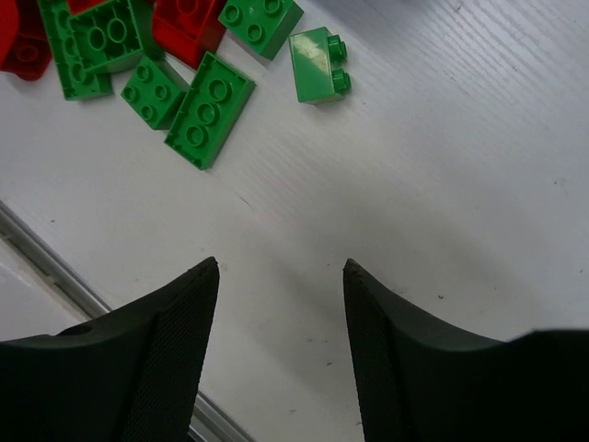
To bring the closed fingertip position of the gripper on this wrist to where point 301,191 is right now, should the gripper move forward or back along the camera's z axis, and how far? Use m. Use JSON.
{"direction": "forward", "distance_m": 0.076}

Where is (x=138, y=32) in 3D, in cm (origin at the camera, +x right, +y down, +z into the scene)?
(-9.0, -11.1, 20.5)

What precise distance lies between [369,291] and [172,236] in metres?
0.19

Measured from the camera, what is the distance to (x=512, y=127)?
183 millimetres

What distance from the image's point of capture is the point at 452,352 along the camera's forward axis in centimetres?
4.6

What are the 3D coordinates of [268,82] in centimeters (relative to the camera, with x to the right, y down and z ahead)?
(-1.6, -8.6, 21.4)

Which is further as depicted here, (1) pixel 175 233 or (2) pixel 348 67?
(1) pixel 175 233

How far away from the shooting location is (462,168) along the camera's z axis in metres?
0.20

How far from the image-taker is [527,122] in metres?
0.18

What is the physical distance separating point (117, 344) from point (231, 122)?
17.6cm

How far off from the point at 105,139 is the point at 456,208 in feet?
0.79

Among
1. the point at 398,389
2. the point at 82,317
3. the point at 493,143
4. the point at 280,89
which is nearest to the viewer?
the point at 398,389

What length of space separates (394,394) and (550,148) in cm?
17.1

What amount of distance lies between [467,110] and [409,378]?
0.17 metres

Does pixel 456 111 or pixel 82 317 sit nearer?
pixel 456 111

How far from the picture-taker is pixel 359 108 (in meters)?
0.20

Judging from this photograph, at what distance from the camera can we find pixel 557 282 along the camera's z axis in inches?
7.73

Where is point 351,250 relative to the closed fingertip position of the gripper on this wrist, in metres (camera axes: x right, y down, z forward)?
(0.042, -0.001, 0.077)

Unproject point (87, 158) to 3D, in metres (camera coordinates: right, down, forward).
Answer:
(-0.155, -0.051, 0.268)

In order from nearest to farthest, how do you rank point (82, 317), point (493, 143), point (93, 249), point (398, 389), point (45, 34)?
1. point (398, 389)
2. point (493, 143)
3. point (45, 34)
4. point (93, 249)
5. point (82, 317)

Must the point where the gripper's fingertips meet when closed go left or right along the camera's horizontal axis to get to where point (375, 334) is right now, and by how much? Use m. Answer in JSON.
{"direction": "right", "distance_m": 0.026}

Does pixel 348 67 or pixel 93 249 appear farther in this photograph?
pixel 93 249

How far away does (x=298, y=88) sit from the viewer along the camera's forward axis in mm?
180

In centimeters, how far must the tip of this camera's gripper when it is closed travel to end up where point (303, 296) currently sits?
10.2

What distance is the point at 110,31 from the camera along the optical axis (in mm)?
213

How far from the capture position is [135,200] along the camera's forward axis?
26.6cm
